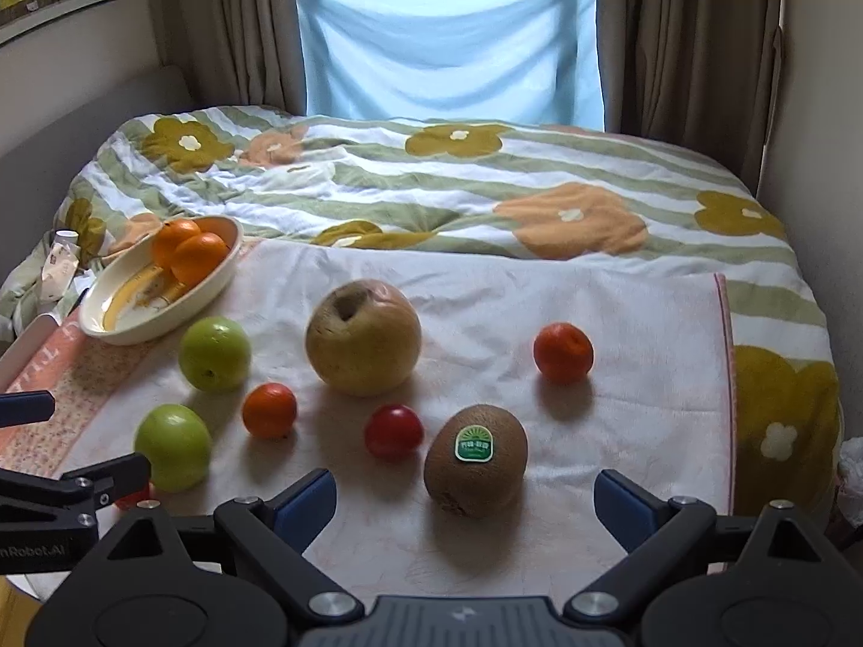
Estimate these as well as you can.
(1) Thinking about the brown kiwi, would the cloth at (576, 299) need to go farther away from the camera or closer to the camera to end up in the same spot?
Solution: Closer.
(2) Take the brown kiwi as the reference point: in the frame, is the cloth at (576, 299) up or down from it?
Solution: Up.
(3) Can you tell me if the brown kiwi is too wide for a gripper that opens to 1 in? Return a boolean.
Solution: True
